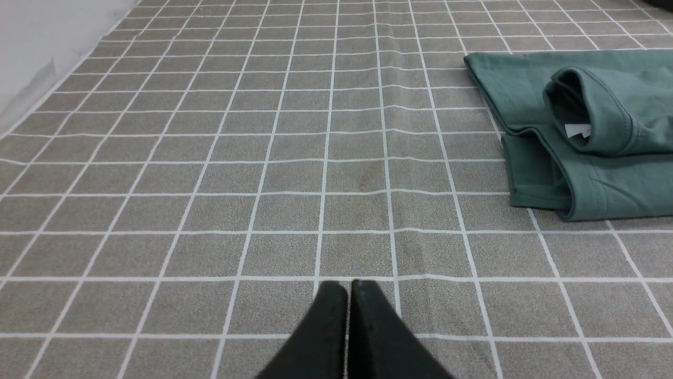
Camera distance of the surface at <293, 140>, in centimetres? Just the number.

39.9

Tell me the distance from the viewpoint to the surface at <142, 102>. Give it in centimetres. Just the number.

45.1

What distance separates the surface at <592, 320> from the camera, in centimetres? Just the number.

25.8

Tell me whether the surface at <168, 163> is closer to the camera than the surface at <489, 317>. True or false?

false

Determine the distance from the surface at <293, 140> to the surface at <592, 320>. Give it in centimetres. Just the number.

25.2

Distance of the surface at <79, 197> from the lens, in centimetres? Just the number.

34.9

